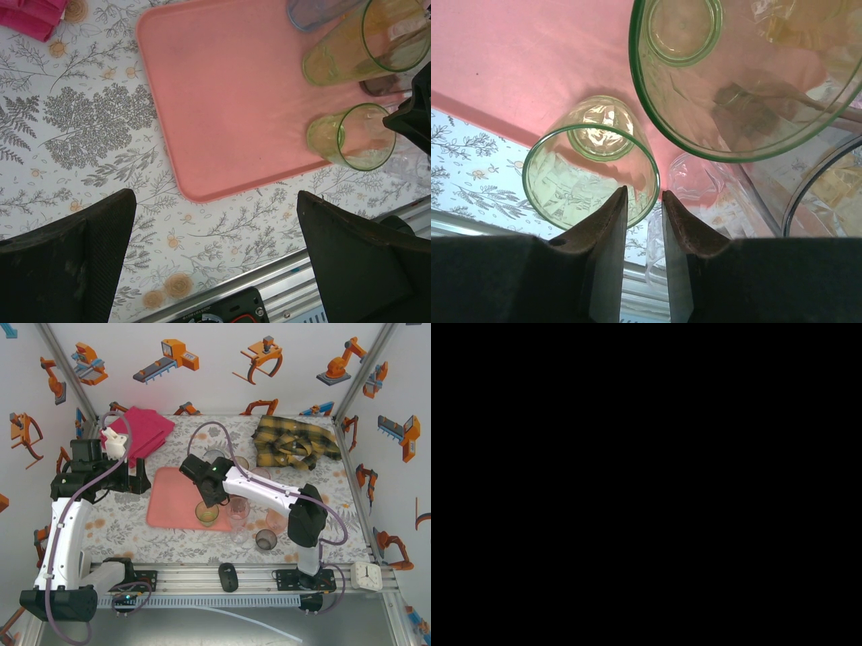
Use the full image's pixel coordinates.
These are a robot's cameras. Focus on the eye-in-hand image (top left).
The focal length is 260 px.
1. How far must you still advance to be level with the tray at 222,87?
The tray at 222,87: 23.9 cm.
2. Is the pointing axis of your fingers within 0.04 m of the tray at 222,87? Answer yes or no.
no
